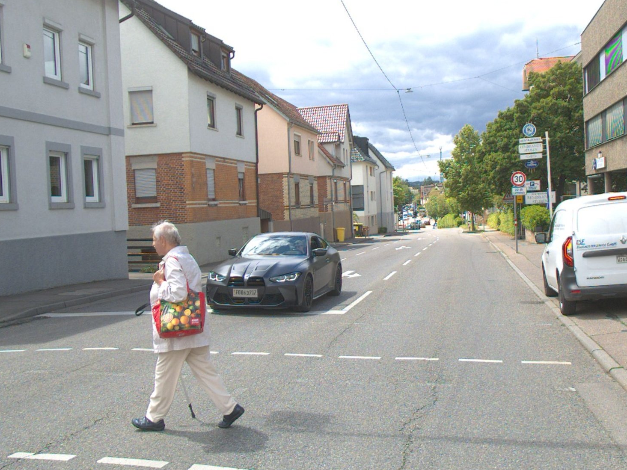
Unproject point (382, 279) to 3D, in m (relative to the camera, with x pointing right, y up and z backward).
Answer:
(1.92, -1.17, -19.09)

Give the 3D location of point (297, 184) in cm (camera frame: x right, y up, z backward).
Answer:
(-104, 308, -4466)

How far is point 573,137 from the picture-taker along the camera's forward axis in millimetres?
48071

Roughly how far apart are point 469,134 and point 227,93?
48.5 m

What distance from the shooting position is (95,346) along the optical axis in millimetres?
9487

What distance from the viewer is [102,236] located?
2021 centimetres

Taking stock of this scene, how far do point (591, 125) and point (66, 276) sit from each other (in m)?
31.7

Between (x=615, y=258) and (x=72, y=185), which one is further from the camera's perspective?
(x=72, y=185)

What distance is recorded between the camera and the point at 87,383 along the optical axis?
23.6 feet

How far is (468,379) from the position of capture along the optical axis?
6.94 meters

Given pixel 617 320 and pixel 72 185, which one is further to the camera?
pixel 72 185

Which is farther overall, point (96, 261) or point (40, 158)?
point (96, 261)

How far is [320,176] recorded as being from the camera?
2168 inches

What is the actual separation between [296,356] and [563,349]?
10.6 ft

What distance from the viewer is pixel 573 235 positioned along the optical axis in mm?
10439

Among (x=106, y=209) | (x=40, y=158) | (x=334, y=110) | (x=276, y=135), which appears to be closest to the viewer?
(x=40, y=158)

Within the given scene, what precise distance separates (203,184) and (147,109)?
11.6 ft

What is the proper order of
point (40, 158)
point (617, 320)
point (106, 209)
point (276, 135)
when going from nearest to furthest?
point (617, 320)
point (40, 158)
point (106, 209)
point (276, 135)

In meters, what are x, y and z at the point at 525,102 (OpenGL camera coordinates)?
(13.54, 8.05, -43.73)

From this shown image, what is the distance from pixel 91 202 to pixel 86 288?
114 inches

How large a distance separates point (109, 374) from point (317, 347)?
2.74m

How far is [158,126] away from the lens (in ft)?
89.8

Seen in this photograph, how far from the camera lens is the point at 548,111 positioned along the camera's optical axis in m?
44.0
